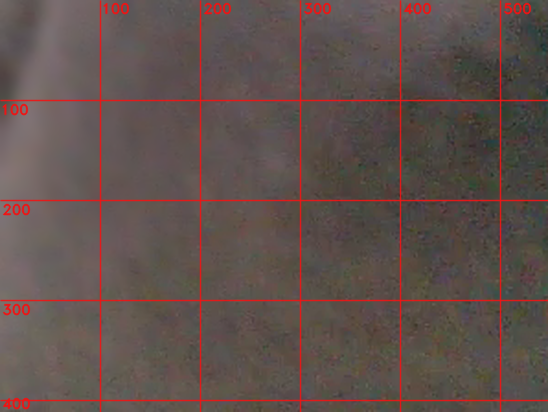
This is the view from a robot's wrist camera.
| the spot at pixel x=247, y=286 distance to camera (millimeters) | 60 |
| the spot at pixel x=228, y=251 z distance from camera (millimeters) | 60 |
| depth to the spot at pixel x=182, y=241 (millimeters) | 60 |
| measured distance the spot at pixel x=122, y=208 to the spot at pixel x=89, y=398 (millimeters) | 16 |
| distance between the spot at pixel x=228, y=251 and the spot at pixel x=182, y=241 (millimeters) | 4 |
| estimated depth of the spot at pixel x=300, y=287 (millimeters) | 61 |
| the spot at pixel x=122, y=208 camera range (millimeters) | 60 |
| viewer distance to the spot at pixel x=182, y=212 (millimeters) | 60 |
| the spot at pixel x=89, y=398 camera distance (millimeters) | 58 |
